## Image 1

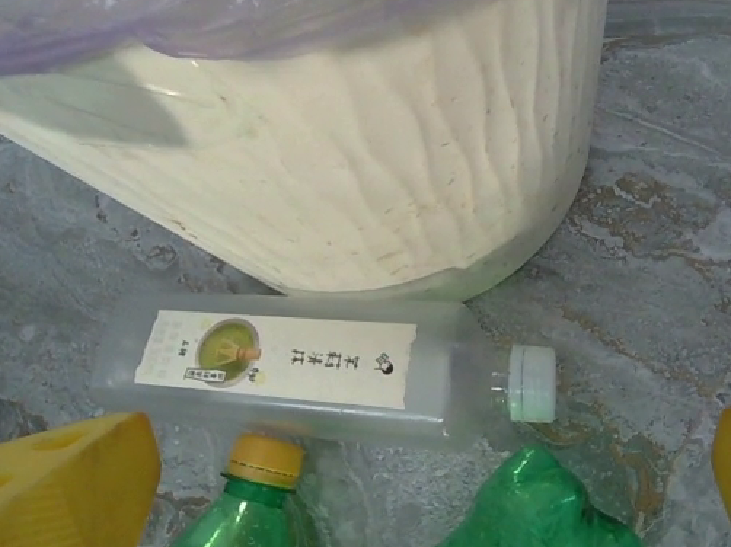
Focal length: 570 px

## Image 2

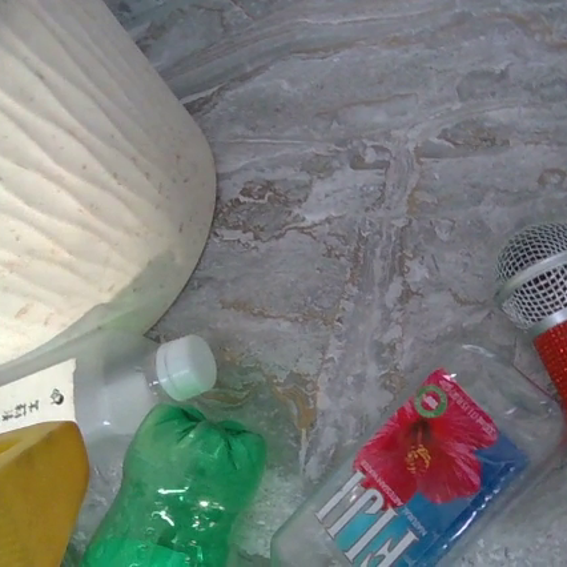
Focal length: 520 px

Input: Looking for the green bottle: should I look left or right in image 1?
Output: Right.
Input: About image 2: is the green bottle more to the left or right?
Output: Left.
